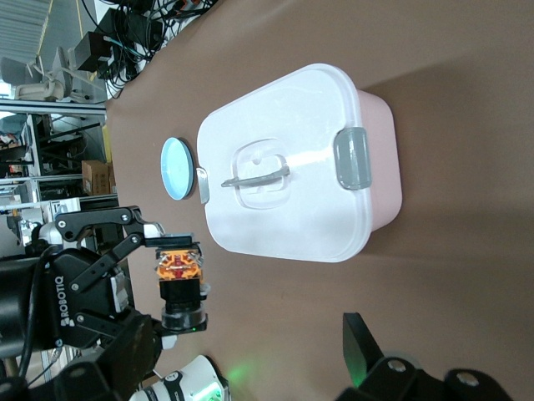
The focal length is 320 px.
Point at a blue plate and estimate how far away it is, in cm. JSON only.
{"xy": [177, 160], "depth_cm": 95.9}
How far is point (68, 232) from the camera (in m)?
0.260
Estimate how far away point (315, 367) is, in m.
0.647
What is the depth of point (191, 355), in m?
1.087
